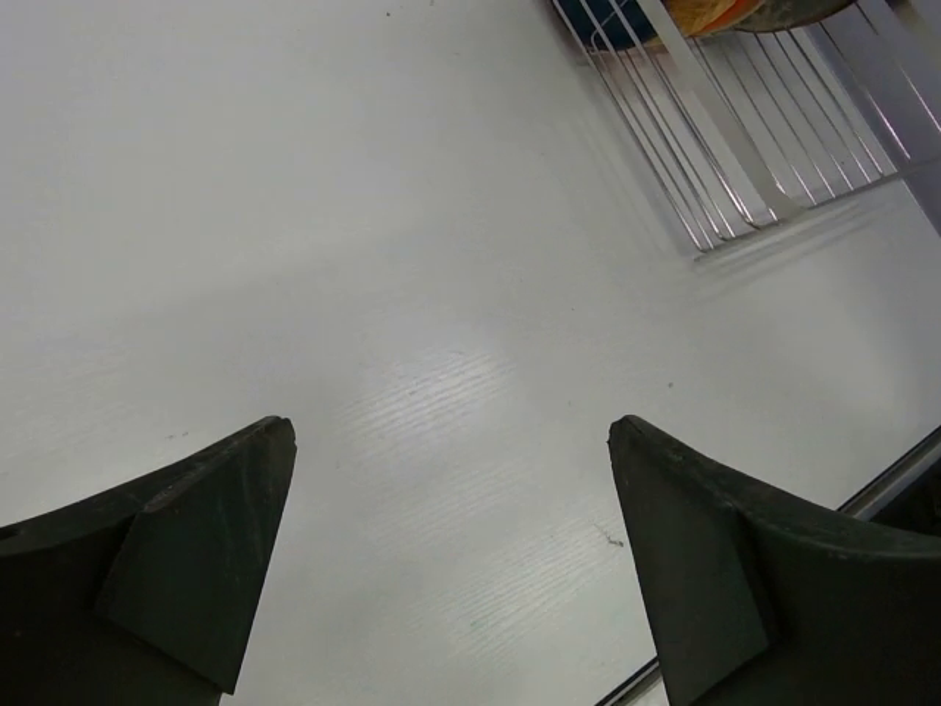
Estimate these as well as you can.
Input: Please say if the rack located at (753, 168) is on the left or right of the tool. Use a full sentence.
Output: With respect to the fingers, the rack is located on the right.
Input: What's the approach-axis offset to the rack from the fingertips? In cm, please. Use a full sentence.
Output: The rack lies ahead of the gripper tips, along the gripper axis, by 26.0 cm.
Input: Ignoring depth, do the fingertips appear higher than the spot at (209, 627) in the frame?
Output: Yes.
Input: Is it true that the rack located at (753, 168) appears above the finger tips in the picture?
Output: Yes.
